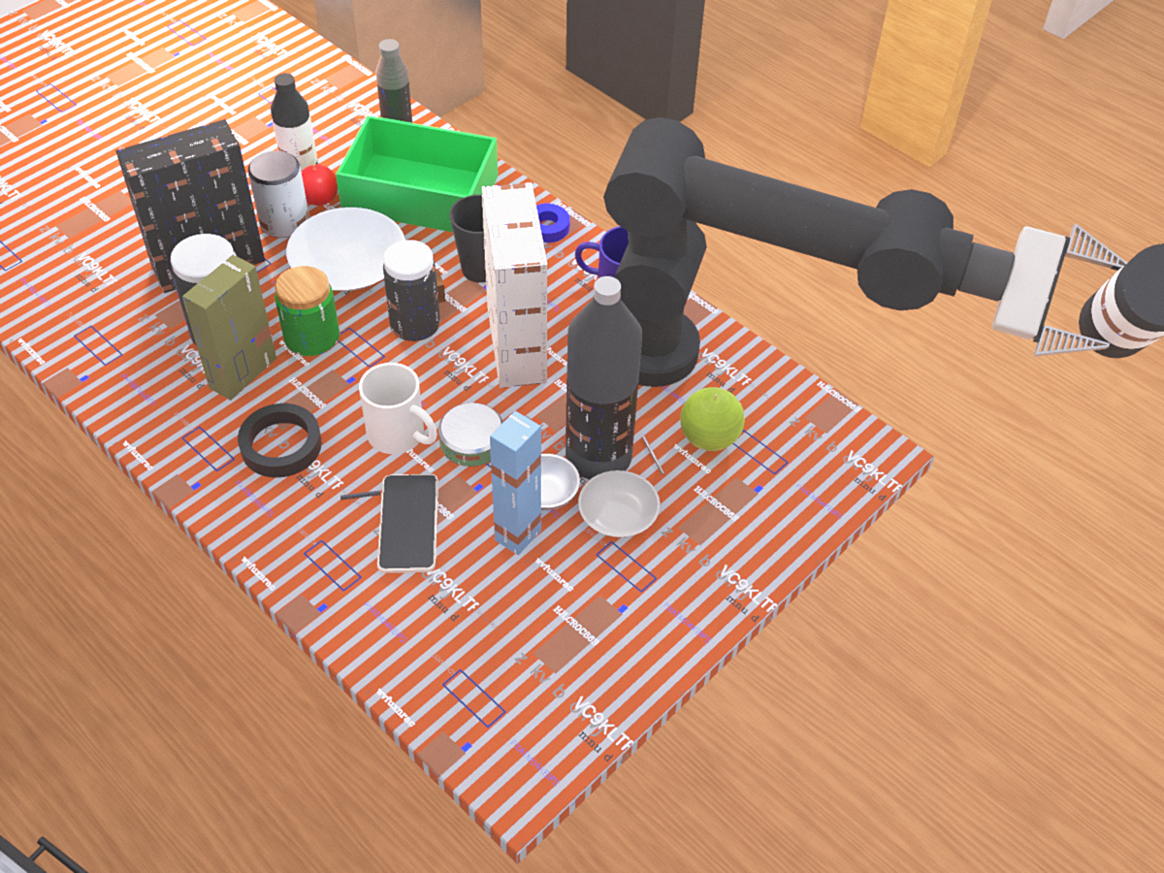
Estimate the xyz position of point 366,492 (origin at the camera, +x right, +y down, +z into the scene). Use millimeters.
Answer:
(-274, 71, 1739)

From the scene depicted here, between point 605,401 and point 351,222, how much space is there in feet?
1.979

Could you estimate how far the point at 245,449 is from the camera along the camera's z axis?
1.754 m

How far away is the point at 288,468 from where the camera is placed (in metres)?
1.748

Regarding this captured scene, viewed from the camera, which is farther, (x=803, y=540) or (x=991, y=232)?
(x=991, y=232)

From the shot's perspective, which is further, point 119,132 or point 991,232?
point 991,232

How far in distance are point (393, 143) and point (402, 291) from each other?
1.310 ft

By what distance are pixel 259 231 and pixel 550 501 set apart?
660 millimetres

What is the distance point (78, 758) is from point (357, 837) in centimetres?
53.4

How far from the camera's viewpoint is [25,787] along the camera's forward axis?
95.16 inches

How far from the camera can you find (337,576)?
1.666 metres

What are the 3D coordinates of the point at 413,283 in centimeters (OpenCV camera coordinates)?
(-22.3, -20.3, 181.7)

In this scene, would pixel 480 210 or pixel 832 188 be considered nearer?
pixel 480 210

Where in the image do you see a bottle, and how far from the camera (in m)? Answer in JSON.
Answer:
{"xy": [1128, 307], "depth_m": 1.448}

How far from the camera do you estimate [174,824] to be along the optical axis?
2381 millimetres

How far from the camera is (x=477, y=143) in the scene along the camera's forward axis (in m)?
2.082

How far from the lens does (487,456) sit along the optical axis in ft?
5.785

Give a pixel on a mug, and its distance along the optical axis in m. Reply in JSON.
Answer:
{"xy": [398, 420], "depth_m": 1.734}

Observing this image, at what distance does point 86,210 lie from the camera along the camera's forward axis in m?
2.060
